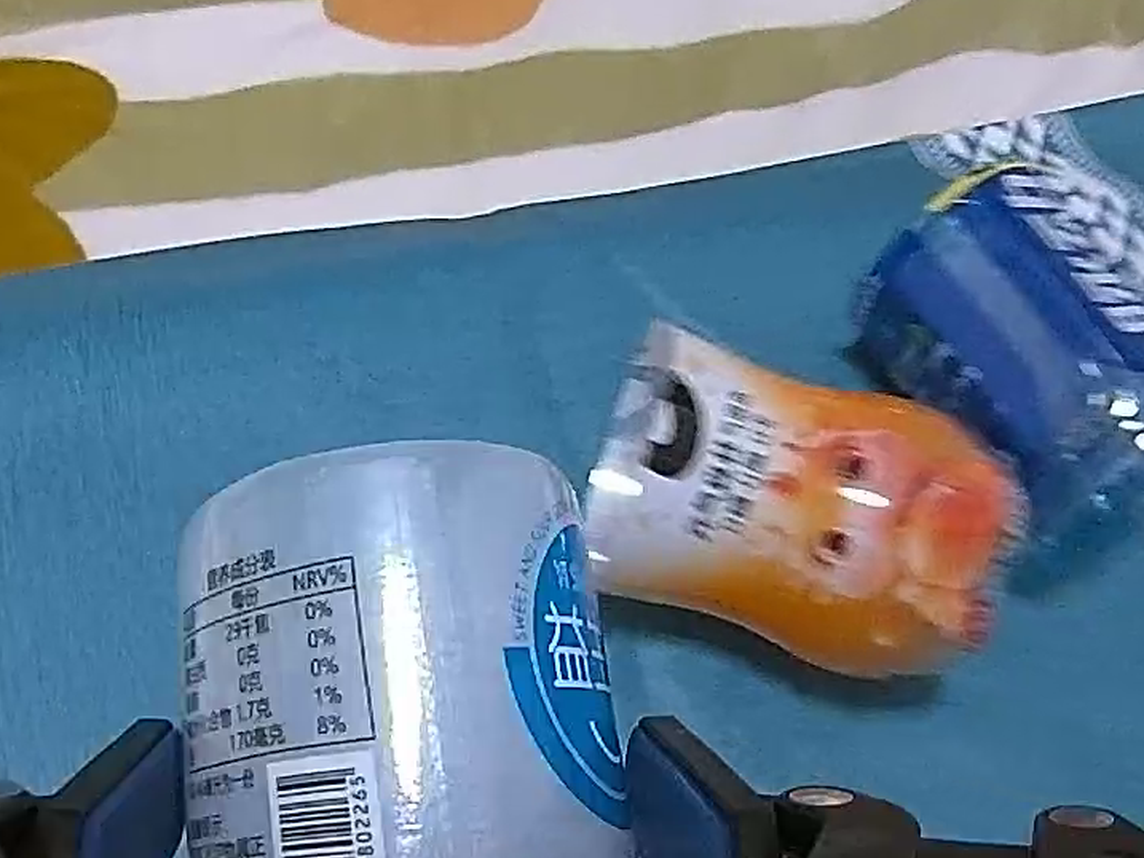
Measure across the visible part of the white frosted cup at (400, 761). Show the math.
Real size ≈ 5.1 cm
Endpoints: (188, 772), (622, 751)
Size in the image = √((622 − 188)² + (772 − 751)²) = 435 px
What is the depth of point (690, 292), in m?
0.308
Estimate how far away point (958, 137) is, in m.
0.366
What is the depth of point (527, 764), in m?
0.130
